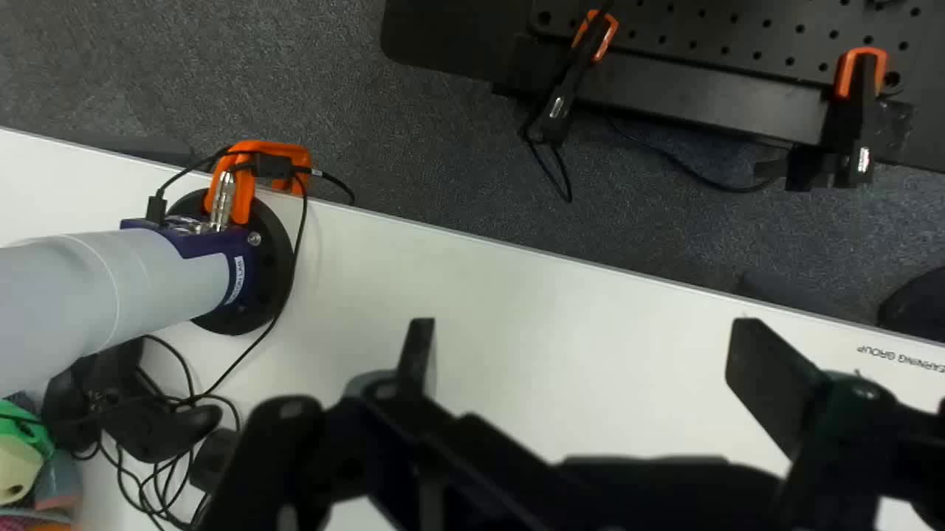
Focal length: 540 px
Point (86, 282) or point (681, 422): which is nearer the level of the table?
point (681, 422)
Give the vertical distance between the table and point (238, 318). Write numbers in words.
two centimetres
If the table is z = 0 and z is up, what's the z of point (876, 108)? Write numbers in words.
three centimetres
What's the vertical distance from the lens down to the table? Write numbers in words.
fifty-two centimetres
